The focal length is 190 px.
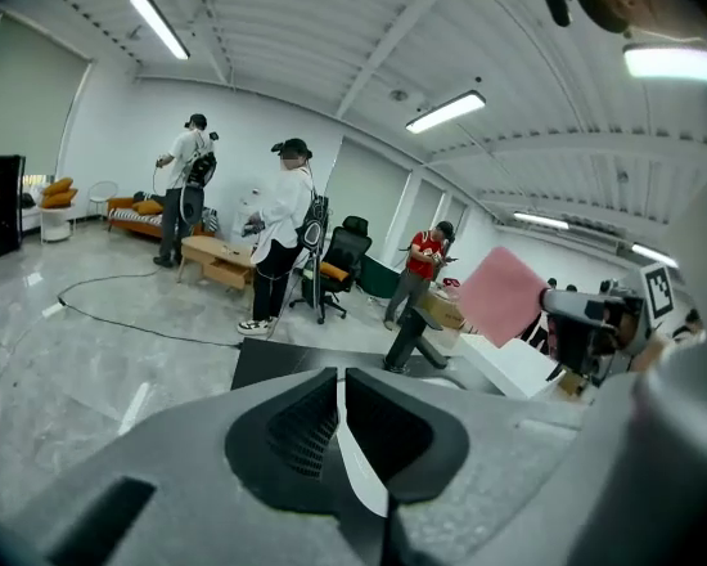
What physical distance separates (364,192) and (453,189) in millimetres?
2203

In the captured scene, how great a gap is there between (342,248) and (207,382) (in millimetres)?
1820

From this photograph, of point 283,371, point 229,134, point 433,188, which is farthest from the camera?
point 433,188

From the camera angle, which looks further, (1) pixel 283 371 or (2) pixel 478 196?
(2) pixel 478 196

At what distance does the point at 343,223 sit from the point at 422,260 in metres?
1.03

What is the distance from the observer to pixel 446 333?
2.96 m

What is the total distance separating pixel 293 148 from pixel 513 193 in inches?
169.83

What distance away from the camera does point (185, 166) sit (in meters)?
1.38

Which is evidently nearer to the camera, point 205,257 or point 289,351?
point 289,351

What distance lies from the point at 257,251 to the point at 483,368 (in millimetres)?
1814

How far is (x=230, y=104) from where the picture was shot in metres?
1.96

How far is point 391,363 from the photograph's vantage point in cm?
50.0

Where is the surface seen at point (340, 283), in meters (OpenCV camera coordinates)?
(-0.139, 0.007, 1.993)

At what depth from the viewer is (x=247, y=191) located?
2.56 meters

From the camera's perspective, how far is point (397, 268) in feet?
13.15

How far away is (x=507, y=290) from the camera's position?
0.21 m

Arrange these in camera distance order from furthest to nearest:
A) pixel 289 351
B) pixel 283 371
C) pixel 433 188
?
pixel 433 188 > pixel 289 351 > pixel 283 371

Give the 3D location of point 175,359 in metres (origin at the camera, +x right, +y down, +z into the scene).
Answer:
(-1.087, 0.494, 0.885)

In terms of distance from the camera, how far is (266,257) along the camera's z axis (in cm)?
125.3

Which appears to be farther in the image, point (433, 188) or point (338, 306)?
point (433, 188)

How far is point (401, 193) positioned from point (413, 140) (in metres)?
1.04

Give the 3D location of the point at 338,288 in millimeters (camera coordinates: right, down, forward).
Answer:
(-150, 59, 1965)

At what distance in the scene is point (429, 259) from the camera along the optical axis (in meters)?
2.09
